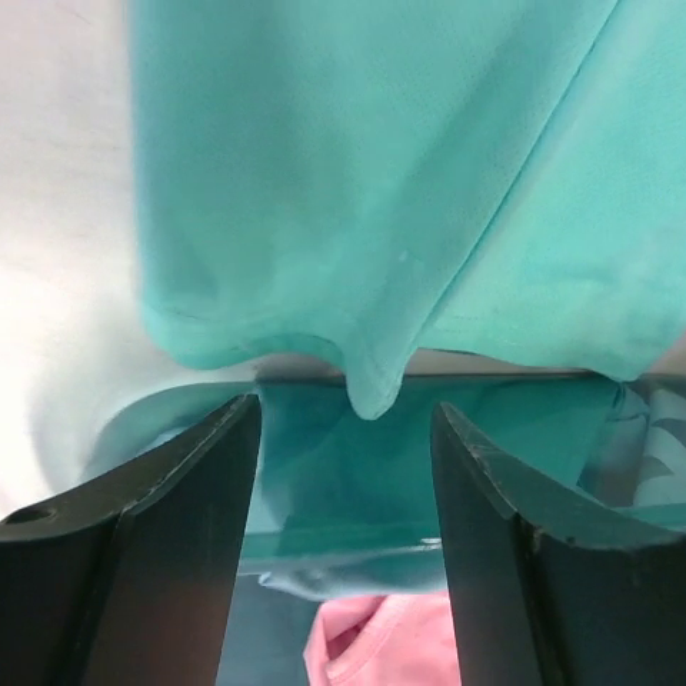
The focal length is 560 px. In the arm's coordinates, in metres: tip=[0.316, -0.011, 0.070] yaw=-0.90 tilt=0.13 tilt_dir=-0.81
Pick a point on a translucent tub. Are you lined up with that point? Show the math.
Translucent tub: at (679, 430)
Spot straight below the gripper: (325, 265)
Offset right in the image ≈ 0.142 m
Offset up in the image ≈ -0.075 m
Image right, in the arm's axes = (cos(yaw), sin(yaw)) = (cos(-0.90), sin(-0.90)) = (0.622, -0.783)
Image up, in the arm's axes = (-sin(yaw), cos(yaw)) = (0.783, 0.622)
Move = offset right × image right + offset up × image up = 0.142 × (0.622, -0.783) + (-0.075) × (0.783, 0.622) = (0.030, -0.158) m
Goal = tip + move = (0.316, -0.011) + (0.030, -0.158) = (0.346, -0.169) m
Distance to move = √(0.030² + (-0.158)²) = 0.161 m
Lined up (within 0.02 m)? 0.161 ≥ 0.02, so no
